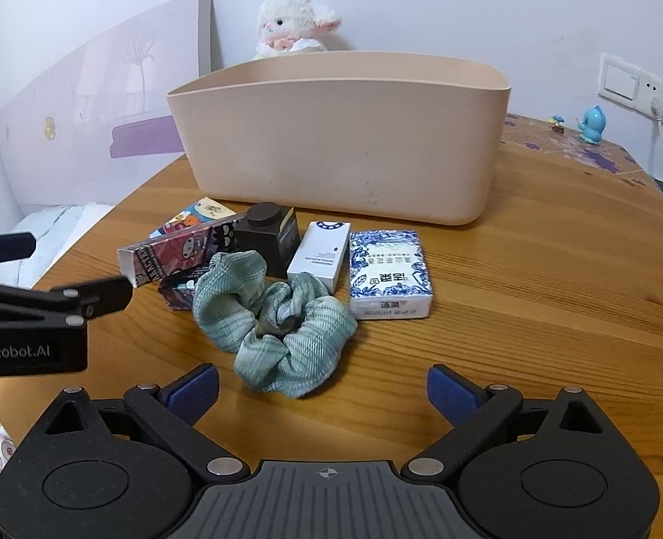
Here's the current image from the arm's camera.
1. Camera-to-point at (172, 352) range (centimeters)? No need to be exact.
20
2. At which pixel can you see a white box, and how far away, in centimeters? If it isn't there, say "None".
(319, 256), 23 cm
3. Which is further into the scene, the point at (609, 256) or the white plush lamb? If it isn't there, say "None".
white plush lamb
4. Where in the image do you see a blue-and-white tissue pack, and how far from the camera (in centimeters)? If it isn't there, say "None".
(387, 274), 20 cm
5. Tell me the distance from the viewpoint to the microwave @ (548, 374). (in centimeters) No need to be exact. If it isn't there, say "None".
None
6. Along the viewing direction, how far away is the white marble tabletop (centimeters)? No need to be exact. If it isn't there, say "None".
None
7. Check: the wooden table @ (535, 265) nearer than 30 cm to camera? Yes or no? If it isn't there, say "None".
Yes
